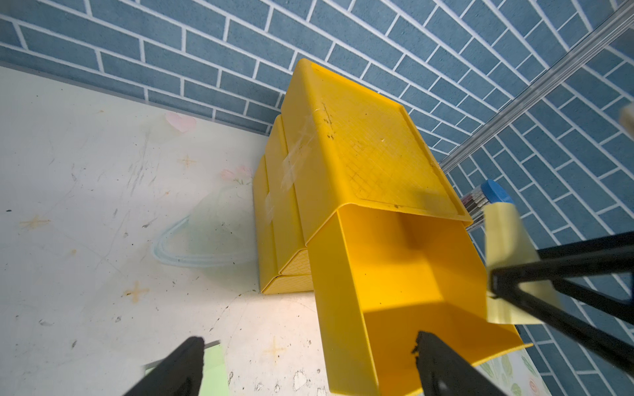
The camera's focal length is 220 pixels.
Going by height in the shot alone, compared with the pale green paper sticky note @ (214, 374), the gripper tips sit higher.
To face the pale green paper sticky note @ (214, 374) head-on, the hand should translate 111mm to the left and 188mm down.
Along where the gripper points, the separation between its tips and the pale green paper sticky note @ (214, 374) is 90mm.
